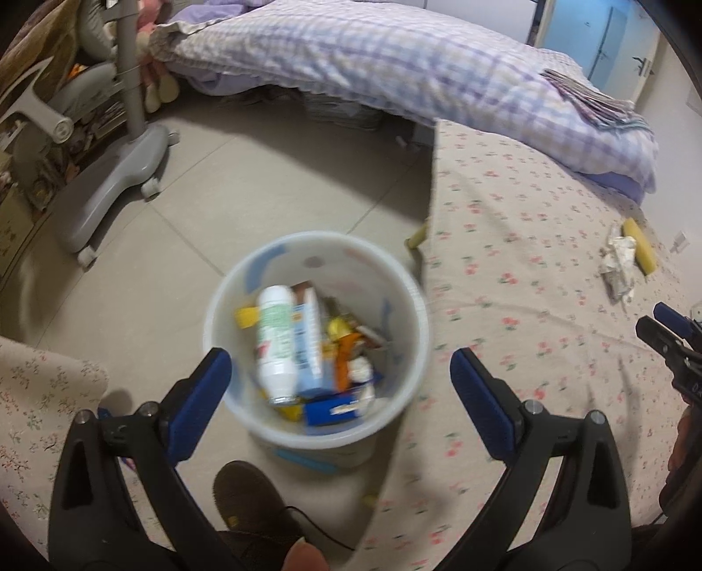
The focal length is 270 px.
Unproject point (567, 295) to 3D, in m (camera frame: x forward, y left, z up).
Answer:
(0.206, -0.234, -0.020)

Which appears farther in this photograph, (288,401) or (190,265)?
(190,265)

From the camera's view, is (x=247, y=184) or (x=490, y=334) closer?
(x=490, y=334)

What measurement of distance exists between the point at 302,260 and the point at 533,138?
1.409 ft

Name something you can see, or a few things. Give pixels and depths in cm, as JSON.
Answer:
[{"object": "blue carton", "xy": [309, 338], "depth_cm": 25.8}, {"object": "white bottle", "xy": [276, 343], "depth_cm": 22.6}]

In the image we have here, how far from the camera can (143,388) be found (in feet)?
1.422

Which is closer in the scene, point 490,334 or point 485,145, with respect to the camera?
point 490,334

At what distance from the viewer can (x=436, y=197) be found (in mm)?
274

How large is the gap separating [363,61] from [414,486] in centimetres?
66.8

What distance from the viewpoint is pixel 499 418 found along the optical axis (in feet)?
0.209

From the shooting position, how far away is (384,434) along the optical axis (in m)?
0.425

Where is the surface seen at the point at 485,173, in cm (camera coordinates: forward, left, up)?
(29.1, -18.5, 13.1)

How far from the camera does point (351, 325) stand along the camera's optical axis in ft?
1.034

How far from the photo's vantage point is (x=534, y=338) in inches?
7.40

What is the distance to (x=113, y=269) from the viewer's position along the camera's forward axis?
56.2cm

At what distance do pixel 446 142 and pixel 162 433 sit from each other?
0.410 metres

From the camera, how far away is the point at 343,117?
814mm

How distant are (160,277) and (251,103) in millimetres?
837
